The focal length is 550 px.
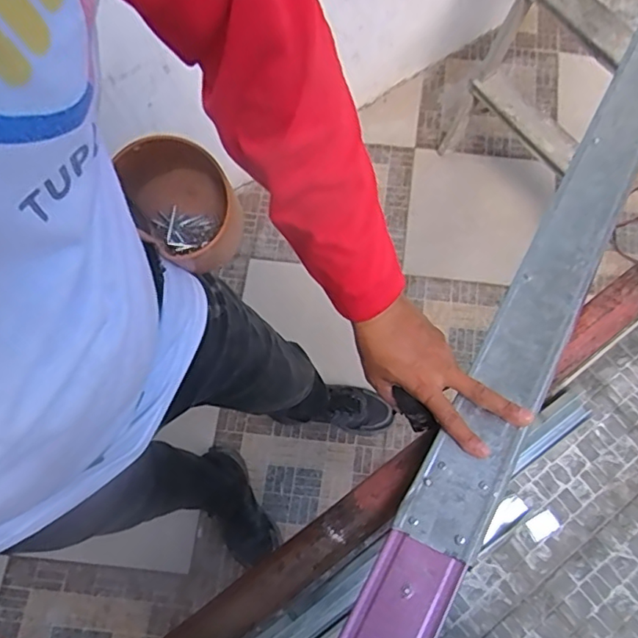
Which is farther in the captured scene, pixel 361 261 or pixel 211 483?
pixel 211 483

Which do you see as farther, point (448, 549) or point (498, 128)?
point (498, 128)

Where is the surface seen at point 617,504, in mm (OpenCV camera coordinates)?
(723, 448, 1194)

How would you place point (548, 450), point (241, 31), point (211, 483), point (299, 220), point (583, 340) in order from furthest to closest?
point (548, 450) → point (211, 483) → point (583, 340) → point (299, 220) → point (241, 31)

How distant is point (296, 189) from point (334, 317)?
3.648 ft

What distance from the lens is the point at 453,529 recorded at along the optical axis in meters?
0.447

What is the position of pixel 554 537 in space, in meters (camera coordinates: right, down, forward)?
(0.559, 0.517, 1.172)

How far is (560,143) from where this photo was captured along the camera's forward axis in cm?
142.8

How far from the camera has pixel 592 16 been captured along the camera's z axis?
4.249 feet

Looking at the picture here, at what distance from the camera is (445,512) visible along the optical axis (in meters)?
0.458

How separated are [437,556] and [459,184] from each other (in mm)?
1480

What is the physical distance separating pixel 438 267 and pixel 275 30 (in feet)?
4.780

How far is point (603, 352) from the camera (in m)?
1.379

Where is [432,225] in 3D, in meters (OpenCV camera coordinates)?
(0.366, -0.279, 1.765)

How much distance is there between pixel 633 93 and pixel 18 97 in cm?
76.9

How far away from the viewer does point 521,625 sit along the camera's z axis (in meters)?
1.094

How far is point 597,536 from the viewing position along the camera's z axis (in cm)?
116.7

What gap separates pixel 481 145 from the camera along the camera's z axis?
1750mm

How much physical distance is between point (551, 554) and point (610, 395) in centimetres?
44.5

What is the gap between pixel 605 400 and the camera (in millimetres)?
1321

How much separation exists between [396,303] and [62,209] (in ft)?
0.972

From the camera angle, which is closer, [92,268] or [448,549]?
[92,268]

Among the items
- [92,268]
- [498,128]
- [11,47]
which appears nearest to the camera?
[11,47]
